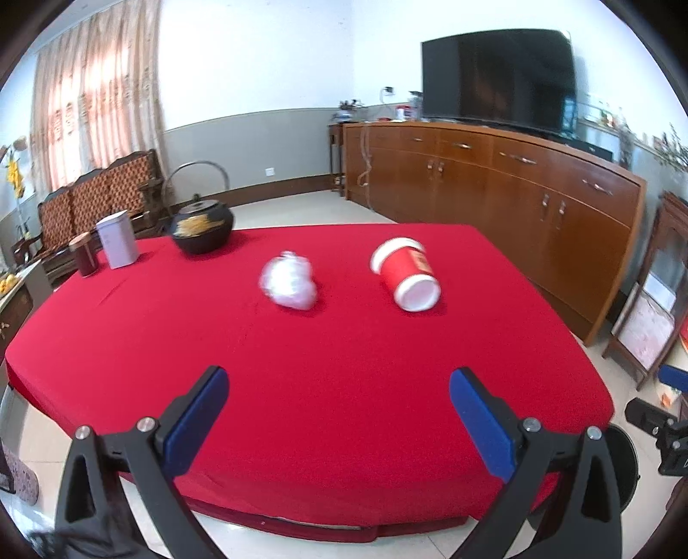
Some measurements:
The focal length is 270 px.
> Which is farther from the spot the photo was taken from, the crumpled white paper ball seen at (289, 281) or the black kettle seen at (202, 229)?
The black kettle is more distant.
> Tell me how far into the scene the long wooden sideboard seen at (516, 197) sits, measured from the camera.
The camera is 95.0 cm from the long wooden sideboard seen at (516, 197).
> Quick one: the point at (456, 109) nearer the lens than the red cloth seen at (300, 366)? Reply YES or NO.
NO
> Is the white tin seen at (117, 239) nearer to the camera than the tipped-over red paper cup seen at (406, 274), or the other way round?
The tipped-over red paper cup, it seems.
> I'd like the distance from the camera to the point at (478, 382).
About 8.9 cm from the camera.
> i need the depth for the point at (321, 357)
Estimated at 26.5 cm.
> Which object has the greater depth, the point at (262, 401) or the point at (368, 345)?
The farther one is the point at (368, 345).
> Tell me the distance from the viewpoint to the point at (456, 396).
9.9 cm, roughly.
